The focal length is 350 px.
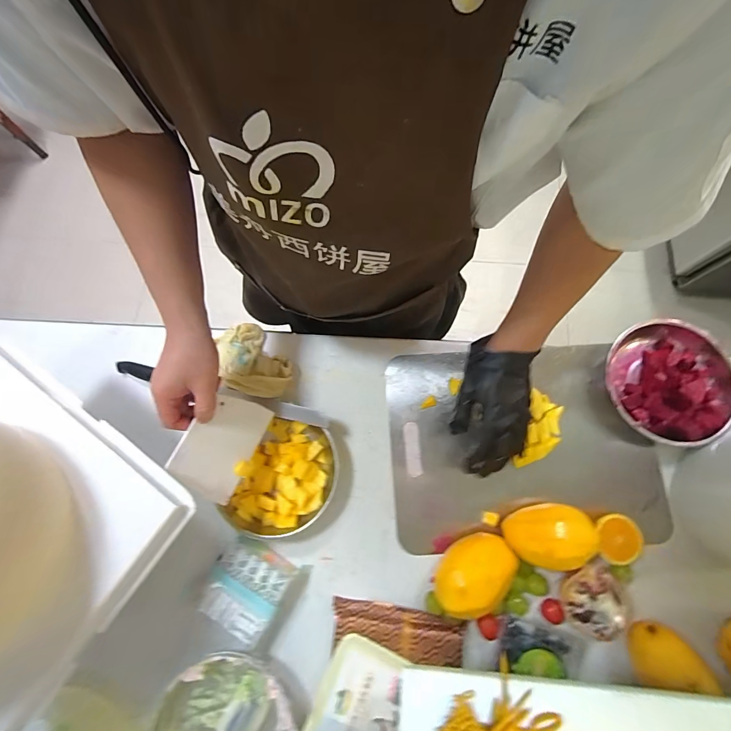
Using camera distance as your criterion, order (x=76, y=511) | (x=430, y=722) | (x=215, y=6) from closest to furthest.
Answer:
1. (x=215, y=6)
2. (x=430, y=722)
3. (x=76, y=511)

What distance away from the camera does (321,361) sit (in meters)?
0.58

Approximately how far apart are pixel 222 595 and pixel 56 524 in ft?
0.72

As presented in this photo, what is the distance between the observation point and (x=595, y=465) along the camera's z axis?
0.53 m

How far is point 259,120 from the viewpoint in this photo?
218 mm

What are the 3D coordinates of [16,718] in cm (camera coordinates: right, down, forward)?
(-33.8, 34.2, 34.1)

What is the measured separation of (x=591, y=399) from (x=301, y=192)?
529 mm

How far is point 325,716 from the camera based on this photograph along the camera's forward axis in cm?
41.6

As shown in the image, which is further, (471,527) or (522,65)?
(471,527)

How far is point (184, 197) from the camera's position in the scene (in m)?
0.40

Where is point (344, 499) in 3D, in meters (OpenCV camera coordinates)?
(-0.032, 0.201, 0.528)

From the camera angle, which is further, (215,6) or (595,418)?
(595,418)

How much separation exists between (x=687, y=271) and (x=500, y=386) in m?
1.43

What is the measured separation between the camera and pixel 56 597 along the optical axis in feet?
1.20

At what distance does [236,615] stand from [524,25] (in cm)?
62.2

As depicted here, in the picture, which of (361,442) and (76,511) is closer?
(76,511)

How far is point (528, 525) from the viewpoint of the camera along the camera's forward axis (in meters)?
0.47

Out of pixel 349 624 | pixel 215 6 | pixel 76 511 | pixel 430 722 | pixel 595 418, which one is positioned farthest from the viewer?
pixel 595 418

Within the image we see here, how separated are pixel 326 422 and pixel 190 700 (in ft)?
1.35

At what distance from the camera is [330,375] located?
0.57 m

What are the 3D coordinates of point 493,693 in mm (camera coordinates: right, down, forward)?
(122, 313, 335)

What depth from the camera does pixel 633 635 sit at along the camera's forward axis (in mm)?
449

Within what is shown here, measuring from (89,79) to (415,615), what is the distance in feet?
2.12
